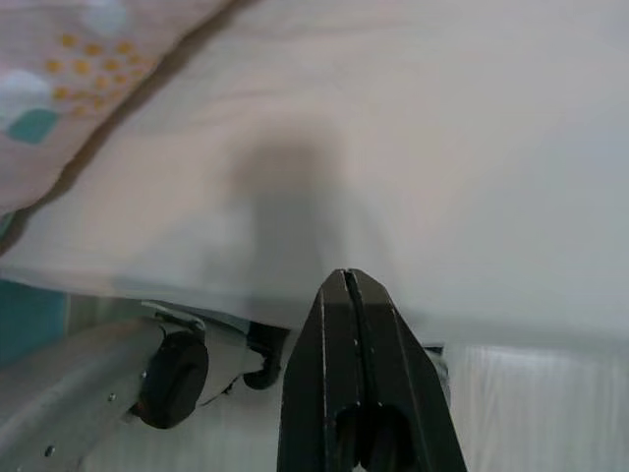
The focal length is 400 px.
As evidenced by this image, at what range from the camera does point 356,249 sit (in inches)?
9.34

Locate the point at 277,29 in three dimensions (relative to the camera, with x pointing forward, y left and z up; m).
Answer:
(0.245, 0.023, 0.125)

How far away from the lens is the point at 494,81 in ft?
0.691

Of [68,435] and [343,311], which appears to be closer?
[343,311]

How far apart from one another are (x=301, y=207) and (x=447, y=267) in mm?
93

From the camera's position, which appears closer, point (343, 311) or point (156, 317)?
point (343, 311)

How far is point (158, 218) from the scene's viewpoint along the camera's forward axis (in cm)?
27.8

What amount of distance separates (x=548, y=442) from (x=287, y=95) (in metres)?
0.626

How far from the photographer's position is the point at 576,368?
0.567 m

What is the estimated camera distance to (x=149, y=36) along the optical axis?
23.9cm

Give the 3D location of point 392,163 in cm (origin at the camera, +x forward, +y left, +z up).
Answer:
(22.6, -4.4, 3.9)

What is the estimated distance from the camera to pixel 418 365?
75 mm

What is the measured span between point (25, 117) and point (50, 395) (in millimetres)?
160

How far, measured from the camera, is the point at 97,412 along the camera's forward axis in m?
0.258

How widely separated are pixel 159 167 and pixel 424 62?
18.0 centimetres

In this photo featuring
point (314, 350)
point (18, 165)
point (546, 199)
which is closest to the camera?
point (314, 350)

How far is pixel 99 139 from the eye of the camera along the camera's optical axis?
288 millimetres

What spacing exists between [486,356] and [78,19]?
621mm

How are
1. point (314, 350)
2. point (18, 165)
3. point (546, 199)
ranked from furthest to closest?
point (18, 165) > point (546, 199) > point (314, 350)

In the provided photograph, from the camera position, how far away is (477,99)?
0.213m

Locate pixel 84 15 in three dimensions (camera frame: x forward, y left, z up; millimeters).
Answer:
(201, 117, 110)

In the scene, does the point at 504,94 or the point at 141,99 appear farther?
the point at 141,99

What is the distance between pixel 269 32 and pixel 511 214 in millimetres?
178
